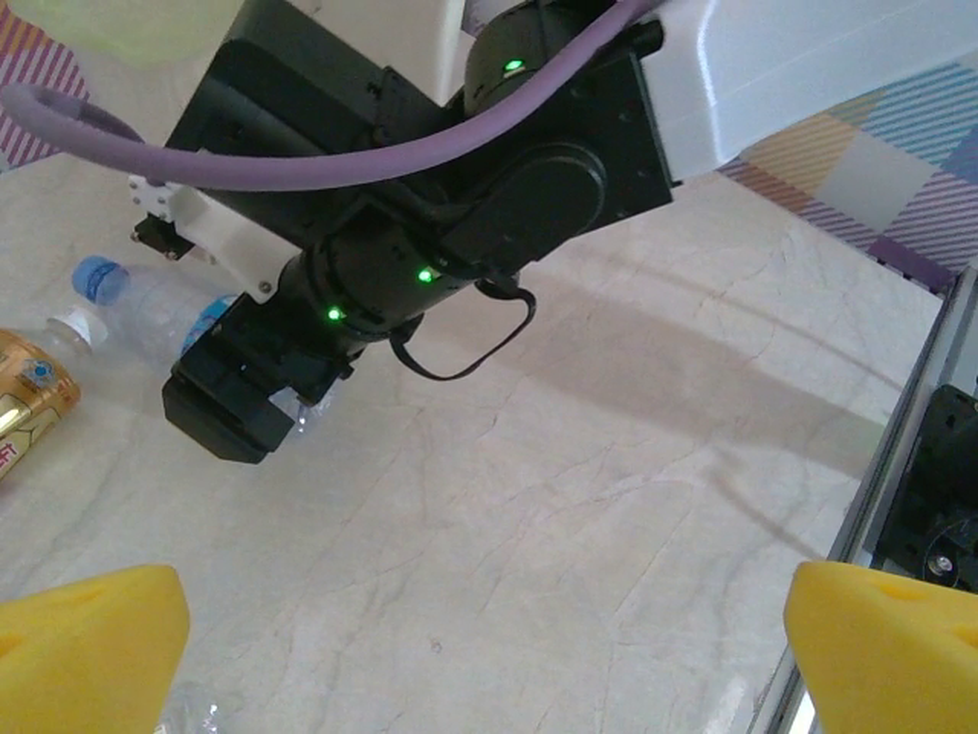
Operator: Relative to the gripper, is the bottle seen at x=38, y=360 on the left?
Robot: Yes
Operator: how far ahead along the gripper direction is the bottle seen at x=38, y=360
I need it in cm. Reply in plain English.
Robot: The approach-axis offset between the TCP and the bottle seen at x=38, y=360 is 25.0 cm.
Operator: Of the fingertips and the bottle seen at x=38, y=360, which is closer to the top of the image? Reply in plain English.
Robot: The bottle seen at x=38, y=360 is nearer the top of the image than the fingertips.
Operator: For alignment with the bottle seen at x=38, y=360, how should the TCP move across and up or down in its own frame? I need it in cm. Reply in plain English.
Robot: To line the gripper up with the bottle seen at x=38, y=360 in its own frame, it should move 26.1 cm to the left and 7.7 cm down.
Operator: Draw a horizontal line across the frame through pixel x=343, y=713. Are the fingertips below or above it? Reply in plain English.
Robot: In the frame, the fingertips are above pixel x=343, y=713.
